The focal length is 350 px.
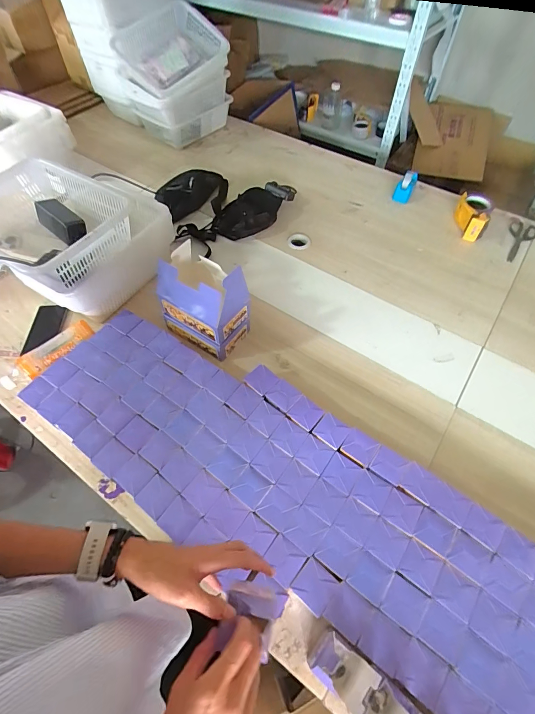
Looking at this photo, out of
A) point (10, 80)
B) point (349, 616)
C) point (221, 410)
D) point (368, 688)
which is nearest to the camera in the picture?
point (368, 688)

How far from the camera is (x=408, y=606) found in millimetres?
545

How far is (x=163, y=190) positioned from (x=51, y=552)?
1.158 meters

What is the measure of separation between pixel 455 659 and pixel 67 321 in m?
1.014

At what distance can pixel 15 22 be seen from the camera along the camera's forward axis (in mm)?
1483

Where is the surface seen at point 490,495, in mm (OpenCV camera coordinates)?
(447, 279, 698)

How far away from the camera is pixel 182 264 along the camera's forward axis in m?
0.816

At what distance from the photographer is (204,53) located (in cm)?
122.4

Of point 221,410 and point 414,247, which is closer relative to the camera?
point 221,410

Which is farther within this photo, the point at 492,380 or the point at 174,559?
the point at 492,380

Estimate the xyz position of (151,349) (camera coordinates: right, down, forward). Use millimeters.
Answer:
(-268, -17, 804)

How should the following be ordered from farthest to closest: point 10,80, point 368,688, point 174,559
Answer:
1. point 10,80
2. point 368,688
3. point 174,559

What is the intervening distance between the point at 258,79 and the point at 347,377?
1.936m

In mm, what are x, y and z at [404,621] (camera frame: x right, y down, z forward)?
(210, 408, 535)

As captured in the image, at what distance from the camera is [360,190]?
124.1cm

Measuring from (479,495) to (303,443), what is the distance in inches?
14.74

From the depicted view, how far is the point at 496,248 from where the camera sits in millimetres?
1090

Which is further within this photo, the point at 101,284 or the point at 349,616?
the point at 101,284

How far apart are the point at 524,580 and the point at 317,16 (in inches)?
82.75

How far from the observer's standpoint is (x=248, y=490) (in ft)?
2.093

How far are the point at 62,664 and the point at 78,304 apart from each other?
0.704 m

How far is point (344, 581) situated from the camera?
56.4cm

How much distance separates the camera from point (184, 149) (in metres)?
1.445
